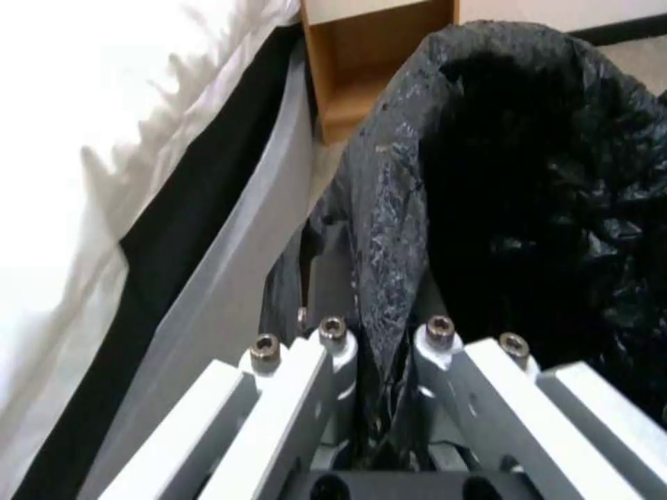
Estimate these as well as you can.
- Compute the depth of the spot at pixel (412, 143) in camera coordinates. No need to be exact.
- 0.12 meters.
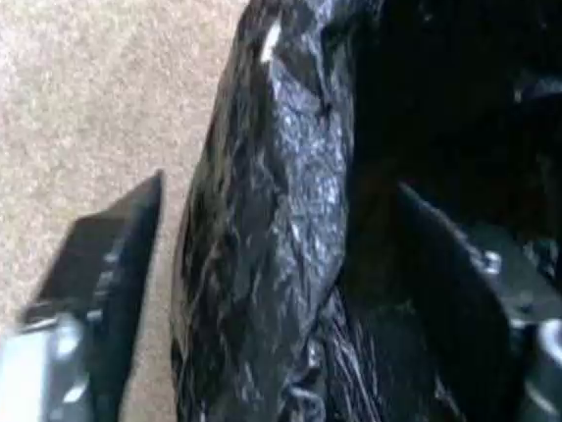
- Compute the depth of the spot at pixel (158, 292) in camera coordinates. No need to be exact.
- 0.32 meters.
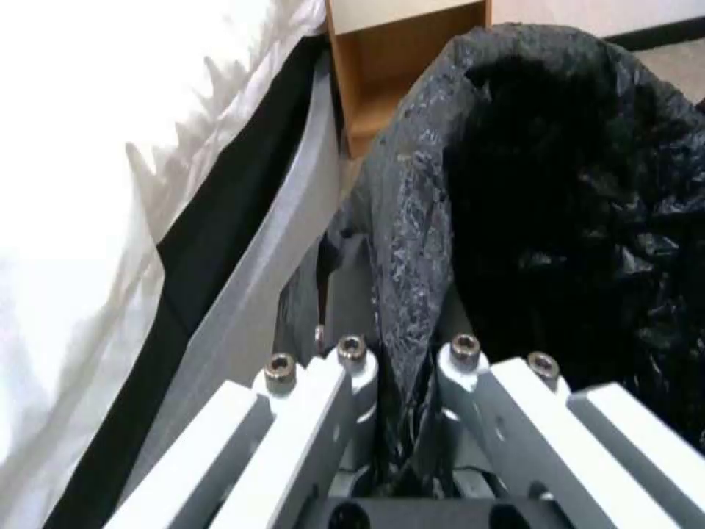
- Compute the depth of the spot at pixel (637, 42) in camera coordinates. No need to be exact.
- 1.09 meters.
